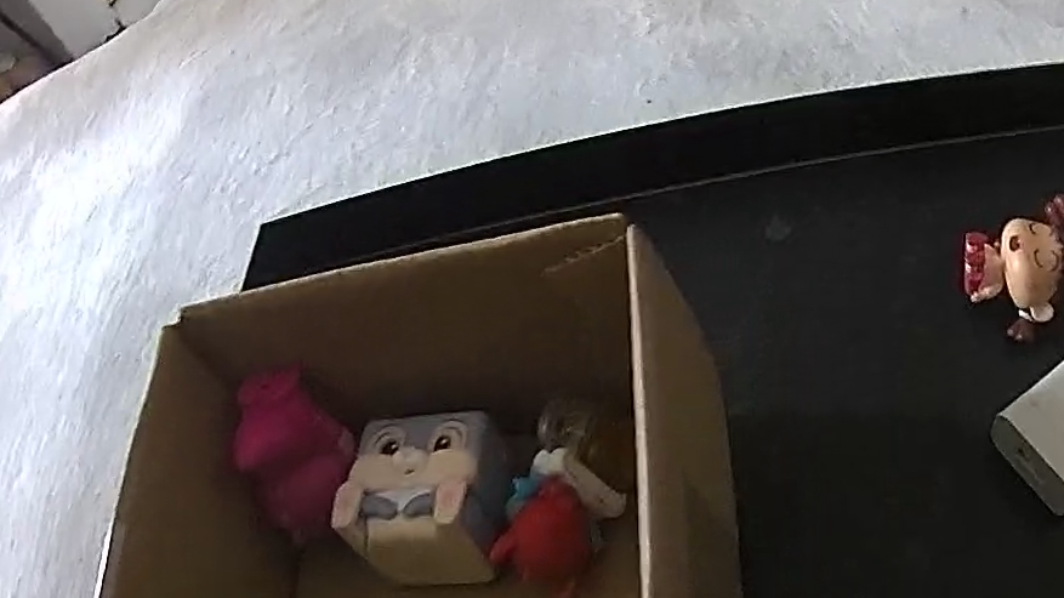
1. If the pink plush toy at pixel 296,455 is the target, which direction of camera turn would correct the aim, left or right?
left
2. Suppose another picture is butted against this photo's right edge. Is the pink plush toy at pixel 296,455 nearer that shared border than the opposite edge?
no
